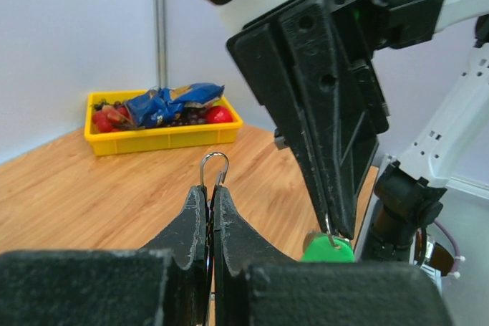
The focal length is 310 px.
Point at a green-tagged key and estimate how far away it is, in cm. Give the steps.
Pixel: (327, 251)
Edge pixels: (305, 246), (352, 248)
Span in the image = sqrt((352 - 305)^2 + (248 - 246)^2) = 47 px
True span ≈ 2.3 cm
Distance from the camera = focal length * true span / span in the image = 310 * 2.3 / 47 = 15.2 cm
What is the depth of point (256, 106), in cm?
92.2
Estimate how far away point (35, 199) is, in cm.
58.9
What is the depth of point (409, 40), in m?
0.249
